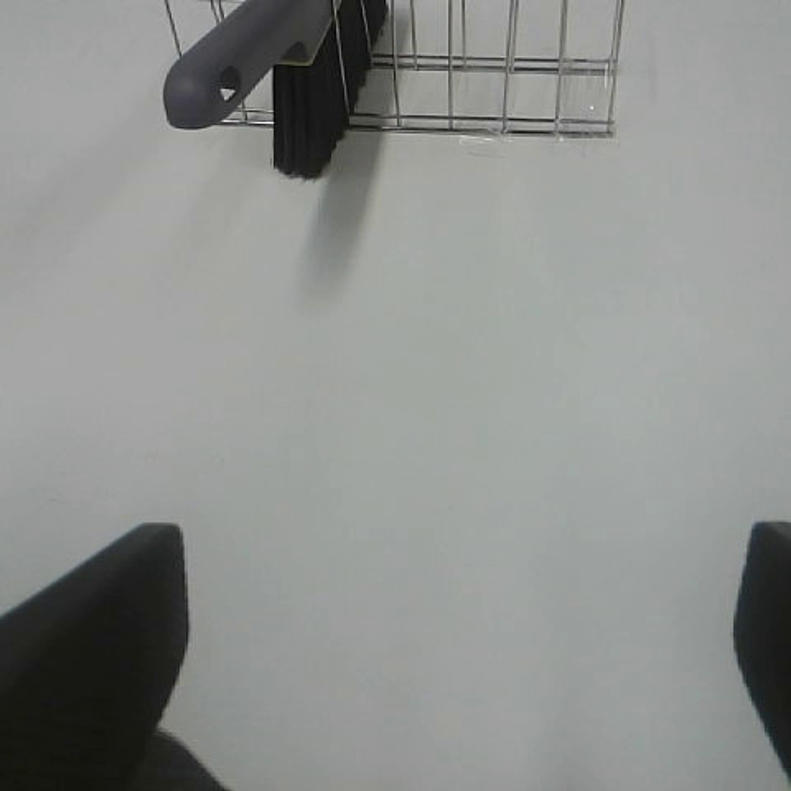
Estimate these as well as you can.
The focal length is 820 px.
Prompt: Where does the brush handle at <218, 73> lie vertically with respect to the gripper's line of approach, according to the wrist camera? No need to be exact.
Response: I'd say 6 centimetres up.

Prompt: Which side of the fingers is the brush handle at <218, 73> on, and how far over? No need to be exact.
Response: Looks like 11 centimetres left.

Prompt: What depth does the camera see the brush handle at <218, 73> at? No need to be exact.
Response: The depth is 38 centimetres.

